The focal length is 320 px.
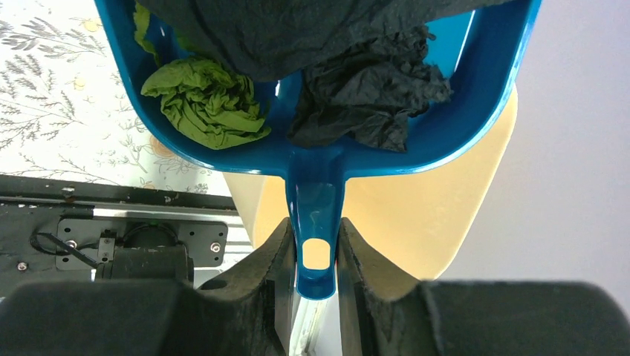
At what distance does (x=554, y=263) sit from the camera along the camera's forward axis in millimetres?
290

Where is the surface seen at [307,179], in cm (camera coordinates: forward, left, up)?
(11.1, 0.4, 0.1)

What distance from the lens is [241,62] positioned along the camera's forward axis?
88 millimetres

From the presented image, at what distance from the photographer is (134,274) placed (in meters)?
0.30

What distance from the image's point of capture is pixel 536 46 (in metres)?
0.32

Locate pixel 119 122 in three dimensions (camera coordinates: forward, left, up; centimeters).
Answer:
(37.6, 23.5, 7.0)

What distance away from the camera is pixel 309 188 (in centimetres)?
11.2

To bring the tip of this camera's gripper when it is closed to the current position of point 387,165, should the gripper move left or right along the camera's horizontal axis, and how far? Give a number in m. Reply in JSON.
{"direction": "right", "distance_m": 0.024}

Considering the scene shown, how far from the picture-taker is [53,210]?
14.68 inches

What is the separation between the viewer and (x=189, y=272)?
0.34m

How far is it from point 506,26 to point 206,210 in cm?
43.1

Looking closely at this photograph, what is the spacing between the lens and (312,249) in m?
0.12

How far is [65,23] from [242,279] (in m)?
0.40

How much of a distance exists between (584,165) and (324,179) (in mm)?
282

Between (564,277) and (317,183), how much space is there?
0.956ft

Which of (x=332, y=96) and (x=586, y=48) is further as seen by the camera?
(x=586, y=48)

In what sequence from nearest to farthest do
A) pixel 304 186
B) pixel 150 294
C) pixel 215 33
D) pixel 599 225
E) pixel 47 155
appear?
pixel 150 294 < pixel 215 33 < pixel 304 186 < pixel 599 225 < pixel 47 155

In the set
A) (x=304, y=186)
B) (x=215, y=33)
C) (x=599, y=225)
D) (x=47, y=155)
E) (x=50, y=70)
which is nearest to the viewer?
(x=215, y=33)

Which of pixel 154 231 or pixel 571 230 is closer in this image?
pixel 571 230

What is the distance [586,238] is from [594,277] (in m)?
0.03

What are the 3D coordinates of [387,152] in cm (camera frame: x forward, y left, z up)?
(11.3, -2.4, 1.0)

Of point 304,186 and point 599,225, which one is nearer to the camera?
point 304,186

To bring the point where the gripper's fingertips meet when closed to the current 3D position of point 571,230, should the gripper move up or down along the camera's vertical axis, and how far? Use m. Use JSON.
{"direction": "down", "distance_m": 0.025}

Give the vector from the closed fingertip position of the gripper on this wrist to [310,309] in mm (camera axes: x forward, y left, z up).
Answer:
(441, 14, -218)

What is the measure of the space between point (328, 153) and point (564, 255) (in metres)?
0.28

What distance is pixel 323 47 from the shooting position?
0.09m

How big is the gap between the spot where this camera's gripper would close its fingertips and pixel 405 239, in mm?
203
